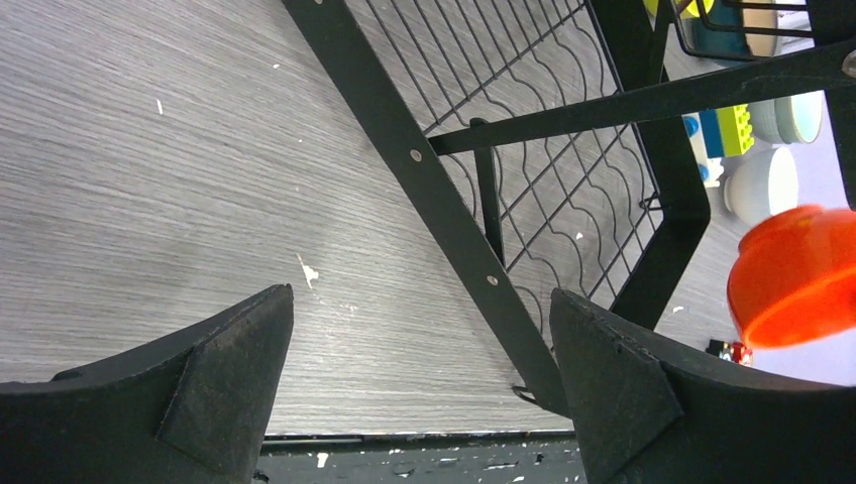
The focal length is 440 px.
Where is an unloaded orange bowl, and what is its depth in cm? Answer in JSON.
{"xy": [791, 279], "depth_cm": 23.4}
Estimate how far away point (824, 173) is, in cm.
71.7
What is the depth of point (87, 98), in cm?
20.7
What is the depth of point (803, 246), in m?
0.23
